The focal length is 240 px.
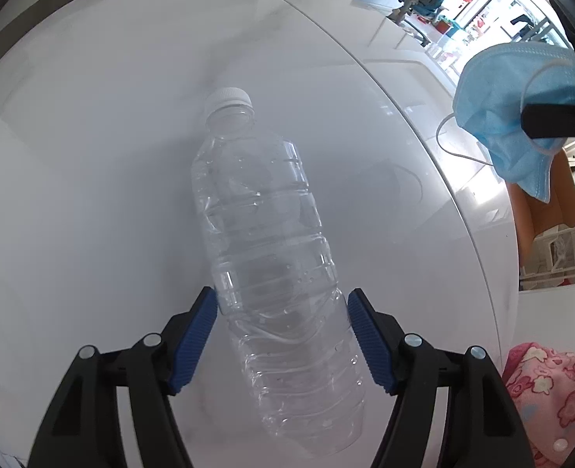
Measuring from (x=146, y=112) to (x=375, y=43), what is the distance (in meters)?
0.325

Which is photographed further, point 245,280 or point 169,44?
point 169,44

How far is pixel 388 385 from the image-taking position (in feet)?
0.211

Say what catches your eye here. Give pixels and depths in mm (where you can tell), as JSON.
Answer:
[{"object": "clear plastic bottle", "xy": [270, 270]}, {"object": "white marble table", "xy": [91, 177], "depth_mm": 141}]

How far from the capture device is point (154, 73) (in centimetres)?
16.9

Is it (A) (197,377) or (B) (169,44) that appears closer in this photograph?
(A) (197,377)

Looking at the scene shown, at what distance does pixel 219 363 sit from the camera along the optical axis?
142 mm

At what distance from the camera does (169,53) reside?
0.177 meters

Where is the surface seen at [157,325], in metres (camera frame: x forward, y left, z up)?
(0.137, 0.088, -0.061)

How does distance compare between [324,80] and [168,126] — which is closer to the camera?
[168,126]

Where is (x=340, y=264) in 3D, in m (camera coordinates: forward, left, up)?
(0.176, -0.040, -0.023)

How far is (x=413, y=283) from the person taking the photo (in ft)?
0.622

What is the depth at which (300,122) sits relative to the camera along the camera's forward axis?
0.191 metres

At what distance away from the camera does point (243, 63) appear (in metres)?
0.192

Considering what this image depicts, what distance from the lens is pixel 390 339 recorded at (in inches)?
3.09

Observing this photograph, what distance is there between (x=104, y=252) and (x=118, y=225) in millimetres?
23

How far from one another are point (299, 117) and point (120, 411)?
0.286 metres

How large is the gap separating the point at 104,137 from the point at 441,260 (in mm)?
332
